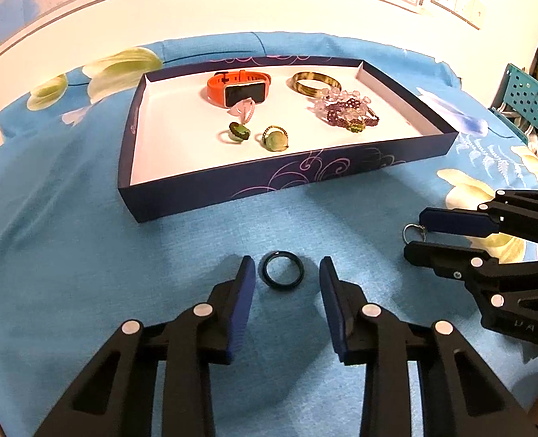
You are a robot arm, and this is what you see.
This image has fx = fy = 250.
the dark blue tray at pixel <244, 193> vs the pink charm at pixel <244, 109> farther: The pink charm
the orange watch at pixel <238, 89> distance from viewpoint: 8.1 in
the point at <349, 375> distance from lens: 3.9 in
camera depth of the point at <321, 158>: 5.9 in
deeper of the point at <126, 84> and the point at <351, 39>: The point at <351, 39>
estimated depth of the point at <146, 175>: 6.4 in
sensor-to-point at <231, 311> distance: 3.2 in
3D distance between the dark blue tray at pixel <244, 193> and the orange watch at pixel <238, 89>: 4.6 in
